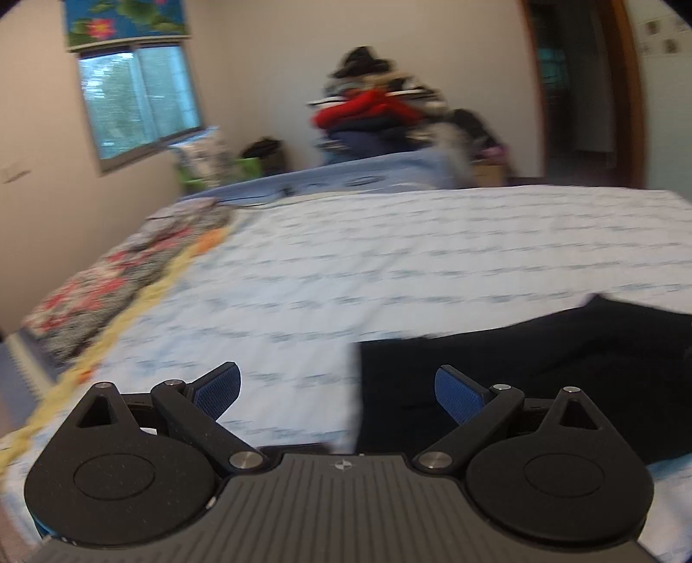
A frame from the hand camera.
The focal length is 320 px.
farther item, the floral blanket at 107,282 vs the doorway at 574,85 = the doorway
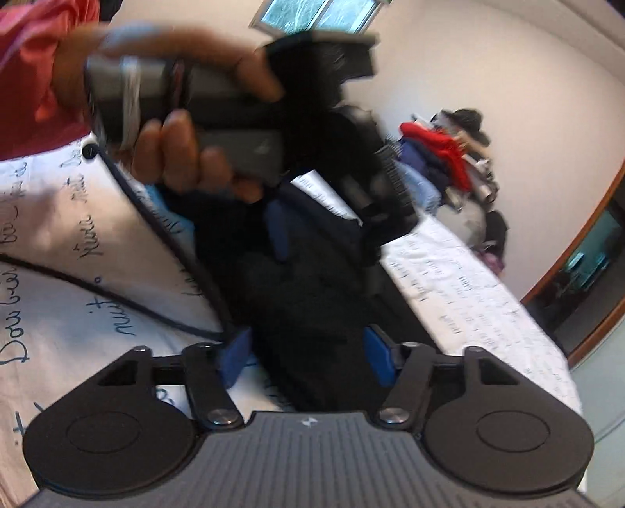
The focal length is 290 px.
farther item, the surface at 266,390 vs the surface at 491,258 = the surface at 491,258
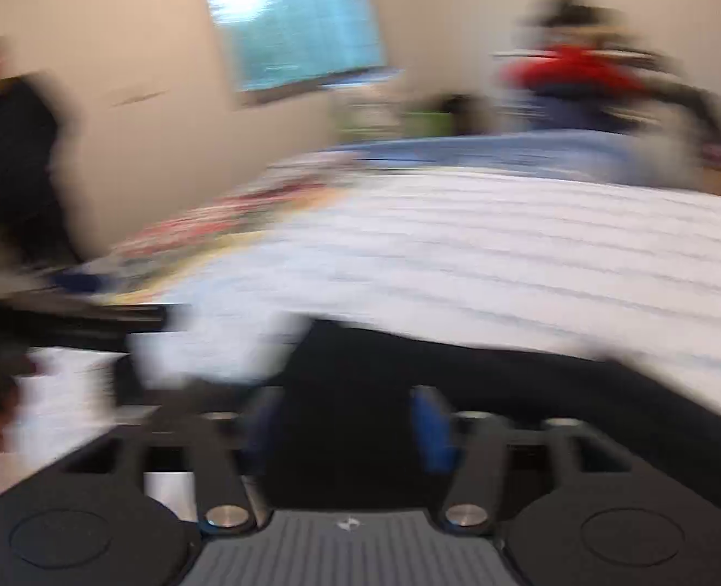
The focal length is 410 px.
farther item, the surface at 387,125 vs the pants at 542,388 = the surface at 387,125
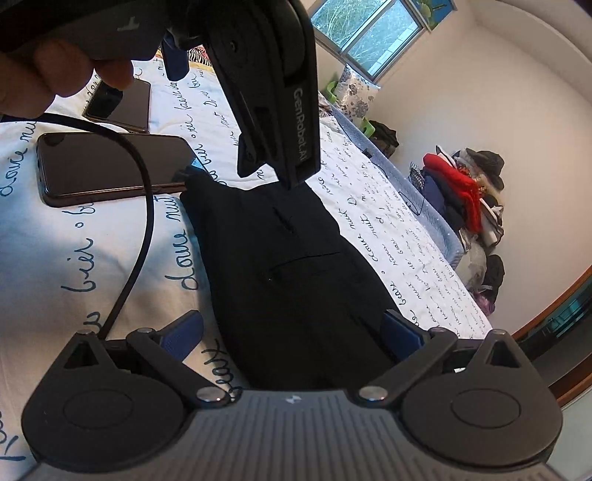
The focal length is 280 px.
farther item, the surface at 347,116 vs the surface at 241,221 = the surface at 347,116
